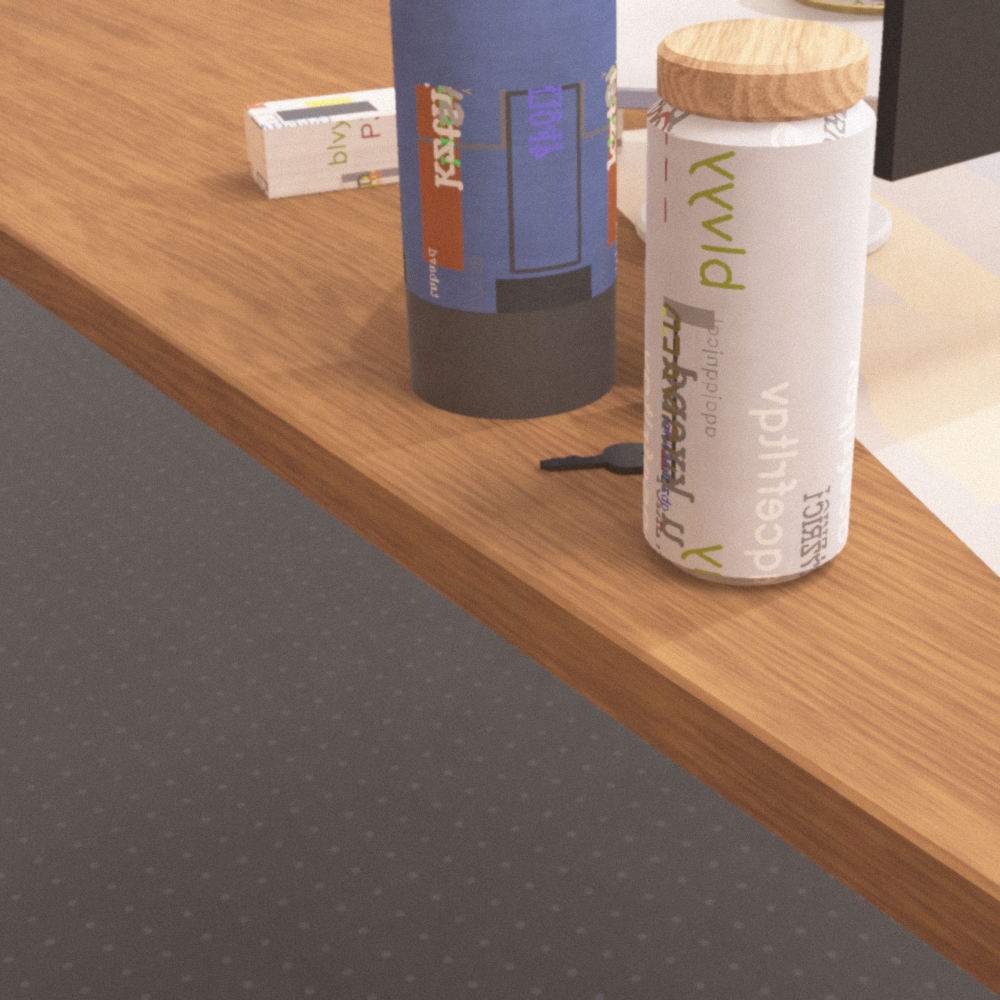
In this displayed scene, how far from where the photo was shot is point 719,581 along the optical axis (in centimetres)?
54.3

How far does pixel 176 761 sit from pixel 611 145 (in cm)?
100.4

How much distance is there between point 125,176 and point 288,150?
9.9 centimetres

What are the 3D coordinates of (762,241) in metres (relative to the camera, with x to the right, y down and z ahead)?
(0.069, -0.068, 0.488)

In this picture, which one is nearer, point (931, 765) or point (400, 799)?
point (931, 765)

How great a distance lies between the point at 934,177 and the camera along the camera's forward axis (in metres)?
0.88

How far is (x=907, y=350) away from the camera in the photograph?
0.70 meters

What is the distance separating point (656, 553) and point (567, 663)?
0.148 feet

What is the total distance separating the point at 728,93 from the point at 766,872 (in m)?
0.99

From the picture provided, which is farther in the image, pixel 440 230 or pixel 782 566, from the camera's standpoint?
pixel 440 230

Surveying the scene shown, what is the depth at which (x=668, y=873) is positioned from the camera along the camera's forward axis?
54.39 inches

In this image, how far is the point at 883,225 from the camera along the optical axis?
0.80m

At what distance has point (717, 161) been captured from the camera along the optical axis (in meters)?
0.48

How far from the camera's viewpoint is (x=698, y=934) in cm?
132.0

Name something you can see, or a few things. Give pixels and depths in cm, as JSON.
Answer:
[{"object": "key", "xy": [610, 460], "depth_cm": 61.2}]

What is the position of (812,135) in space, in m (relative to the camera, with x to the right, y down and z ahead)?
(0.081, -0.094, 0.479)

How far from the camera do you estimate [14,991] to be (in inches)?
50.65

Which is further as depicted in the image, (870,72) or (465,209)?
(870,72)
